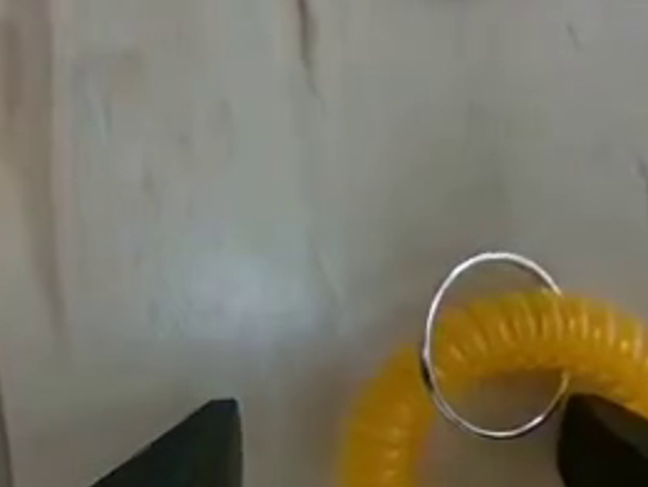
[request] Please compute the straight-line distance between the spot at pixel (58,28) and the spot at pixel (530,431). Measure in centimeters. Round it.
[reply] The spot at pixel (58,28) and the spot at pixel (530,431) are 8 cm apart.
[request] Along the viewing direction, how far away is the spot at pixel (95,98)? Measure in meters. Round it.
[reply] The camera sees the spot at pixel (95,98) at a depth of 0.10 m.
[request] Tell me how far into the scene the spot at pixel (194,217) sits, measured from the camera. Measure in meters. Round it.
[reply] The spot at pixel (194,217) appears at a camera distance of 0.10 m.
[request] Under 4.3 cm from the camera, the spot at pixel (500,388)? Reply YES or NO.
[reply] NO
